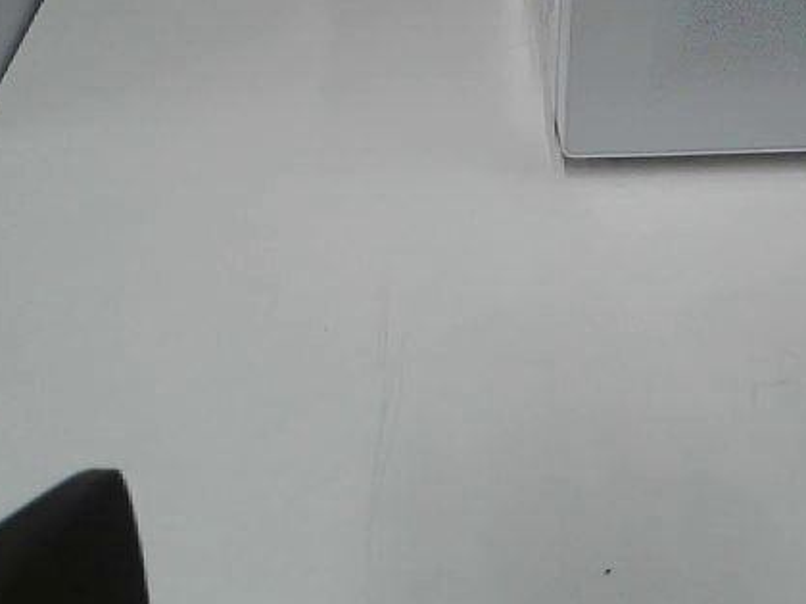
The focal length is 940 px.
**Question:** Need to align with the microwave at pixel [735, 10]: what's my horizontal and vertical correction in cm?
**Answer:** You'd go 11.0 cm right and 3.6 cm up.

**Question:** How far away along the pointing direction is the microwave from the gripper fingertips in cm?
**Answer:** Looks like 37.5 cm.

